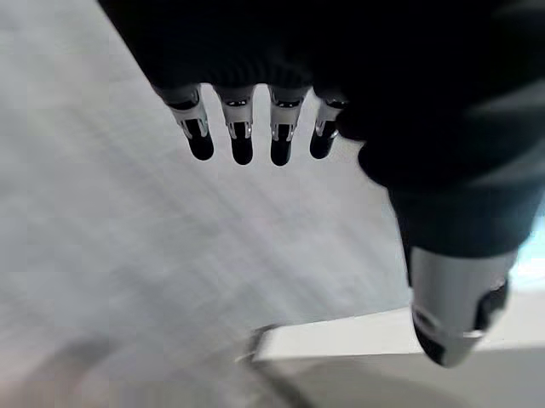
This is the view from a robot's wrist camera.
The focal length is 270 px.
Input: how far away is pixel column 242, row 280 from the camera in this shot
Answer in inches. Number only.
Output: 31.4
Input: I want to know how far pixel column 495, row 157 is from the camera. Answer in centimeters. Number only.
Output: 6.2
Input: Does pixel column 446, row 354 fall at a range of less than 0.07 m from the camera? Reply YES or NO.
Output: NO
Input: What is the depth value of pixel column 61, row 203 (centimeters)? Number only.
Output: 58.7
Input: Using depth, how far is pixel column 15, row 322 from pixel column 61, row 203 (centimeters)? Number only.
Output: 24.7
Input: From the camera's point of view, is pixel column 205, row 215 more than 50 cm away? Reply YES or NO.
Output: YES
